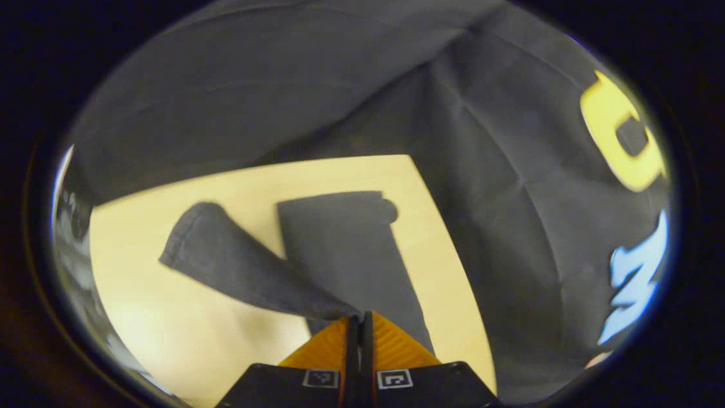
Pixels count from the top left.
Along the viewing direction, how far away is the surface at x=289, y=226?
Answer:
345 mm, roughly.
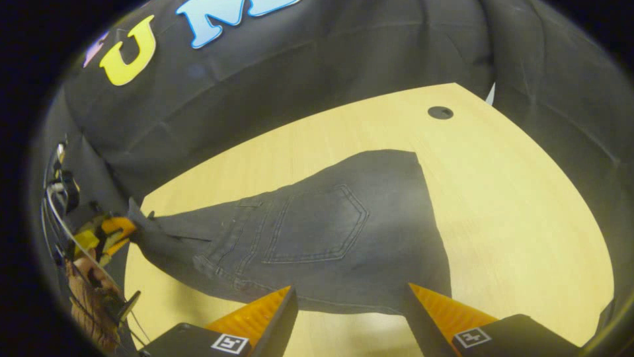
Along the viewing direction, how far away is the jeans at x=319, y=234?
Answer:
235 mm, roughly.
